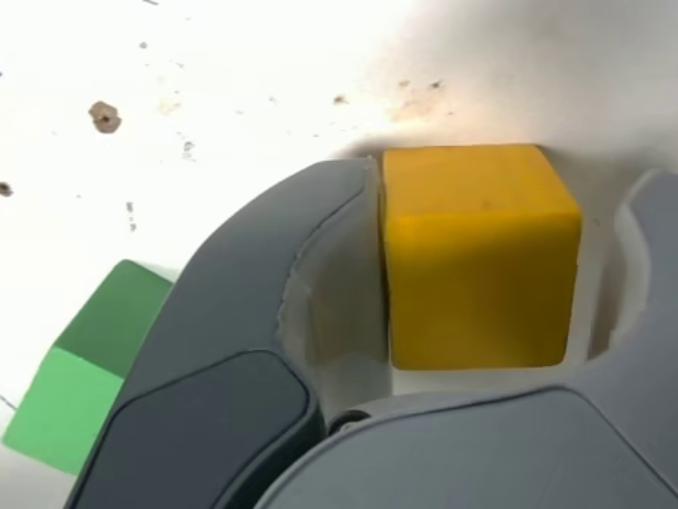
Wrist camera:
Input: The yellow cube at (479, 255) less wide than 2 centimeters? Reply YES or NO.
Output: NO.
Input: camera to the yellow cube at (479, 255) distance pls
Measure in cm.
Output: Looks like 11.5 centimeters.
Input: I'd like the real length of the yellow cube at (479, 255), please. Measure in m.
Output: I'd say 0.054 meters.
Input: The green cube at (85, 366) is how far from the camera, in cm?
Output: The depth is 13.5 centimeters.
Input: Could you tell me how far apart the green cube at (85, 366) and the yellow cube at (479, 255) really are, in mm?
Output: Around 95 millimeters, point to point.
